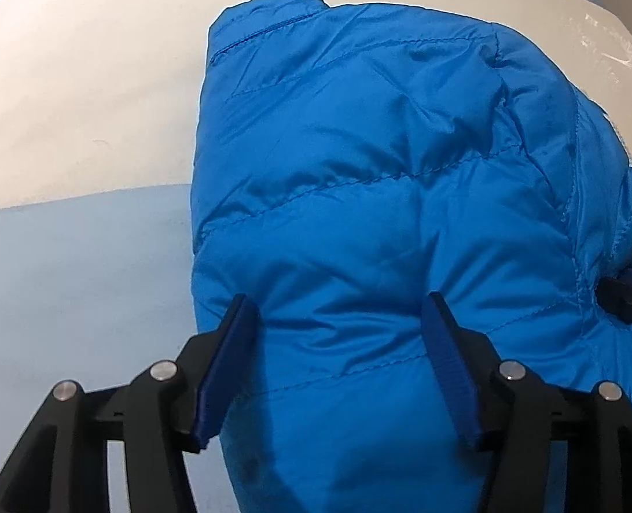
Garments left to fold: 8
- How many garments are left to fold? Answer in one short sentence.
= There are 8 garments left to fold.
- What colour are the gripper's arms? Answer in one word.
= Black
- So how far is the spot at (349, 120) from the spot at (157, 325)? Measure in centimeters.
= 12.8
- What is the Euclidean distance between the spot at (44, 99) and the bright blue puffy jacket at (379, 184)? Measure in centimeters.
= 25.4
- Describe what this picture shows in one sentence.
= A bright blue quilted garment lies on a pale surface, with two black gripper fingers with blue pads in front of it.
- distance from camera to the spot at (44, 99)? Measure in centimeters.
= 19.0
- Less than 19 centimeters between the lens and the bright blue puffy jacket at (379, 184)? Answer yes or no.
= yes
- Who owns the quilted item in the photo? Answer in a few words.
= Can't tell from the photo.
